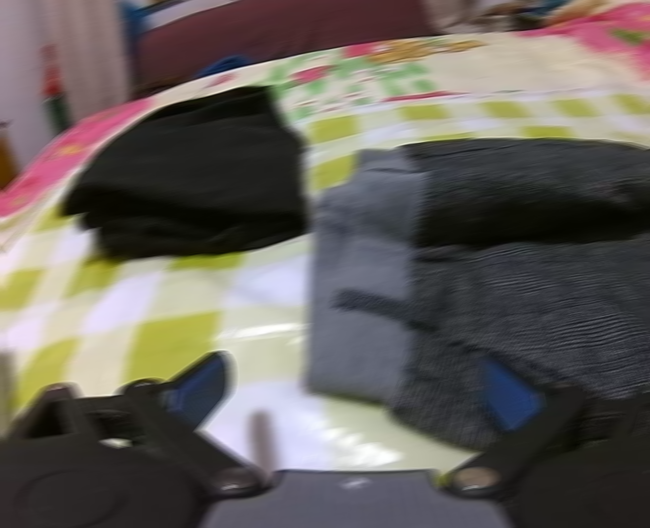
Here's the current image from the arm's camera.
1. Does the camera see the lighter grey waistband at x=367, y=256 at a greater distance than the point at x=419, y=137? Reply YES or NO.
NO
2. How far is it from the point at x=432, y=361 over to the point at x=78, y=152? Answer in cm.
91.7
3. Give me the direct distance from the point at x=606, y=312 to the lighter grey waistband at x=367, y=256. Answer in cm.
14.1
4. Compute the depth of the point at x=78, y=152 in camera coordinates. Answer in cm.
78.4
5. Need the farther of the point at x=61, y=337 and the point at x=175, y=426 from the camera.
point at x=61, y=337
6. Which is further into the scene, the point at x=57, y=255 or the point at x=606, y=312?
point at x=57, y=255
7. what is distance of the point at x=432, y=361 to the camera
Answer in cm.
17.0
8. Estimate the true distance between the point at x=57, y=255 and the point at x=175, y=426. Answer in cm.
36.2
